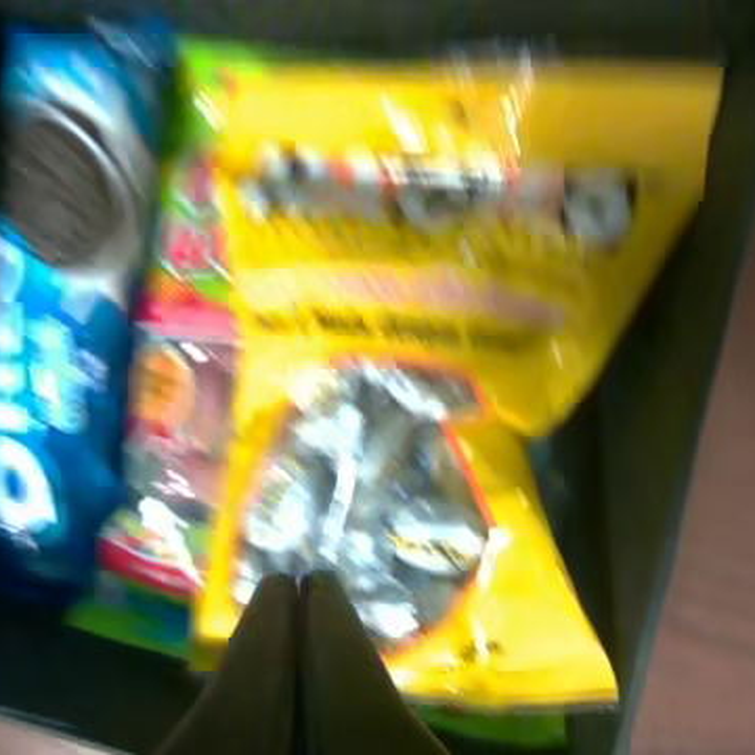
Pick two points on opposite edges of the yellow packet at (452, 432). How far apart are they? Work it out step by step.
Physical span ≈ 14.8 cm
Edges: (441, 699), (469, 70)
Span in pixels = √((469 - 441)² + (699 - 70)²) = 630 px
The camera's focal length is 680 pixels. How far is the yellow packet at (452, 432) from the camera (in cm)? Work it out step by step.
Distance = focal length × physical span / span in pixels = 680 × 14.8 / 630 = 16.0 cm
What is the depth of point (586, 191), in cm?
14.8
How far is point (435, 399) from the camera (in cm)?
15.8
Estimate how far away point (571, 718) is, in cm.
16.7
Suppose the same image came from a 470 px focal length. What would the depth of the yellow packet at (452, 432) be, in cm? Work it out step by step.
Distance = focal length × physical span / span in pixels = 470 × 14.8 / 630 = 11.0 cm
